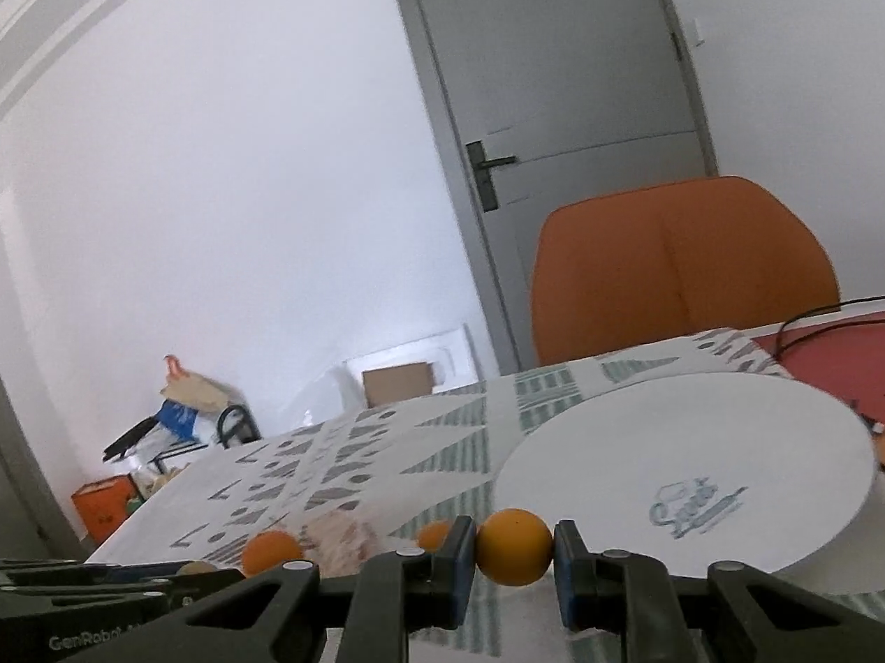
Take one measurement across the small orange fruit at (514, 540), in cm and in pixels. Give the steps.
True size: about 1.9 cm
Edge pixels: (512, 585), (516, 509)
Size in pixels = sqrt((516 - 512)^2 + (585 - 509)^2) = 76 px
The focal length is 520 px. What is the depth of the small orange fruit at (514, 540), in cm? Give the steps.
Depth = focal length * true size / size in pixels = 520 * 1.9 / 76 = 13.0 cm
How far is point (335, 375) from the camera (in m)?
1.714
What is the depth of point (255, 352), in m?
1.812
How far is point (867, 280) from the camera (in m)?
0.923
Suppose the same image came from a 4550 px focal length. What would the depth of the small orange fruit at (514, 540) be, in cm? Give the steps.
Depth = focal length * true size / size in pixels = 4550 * 1.9 / 76 = 113.8 cm
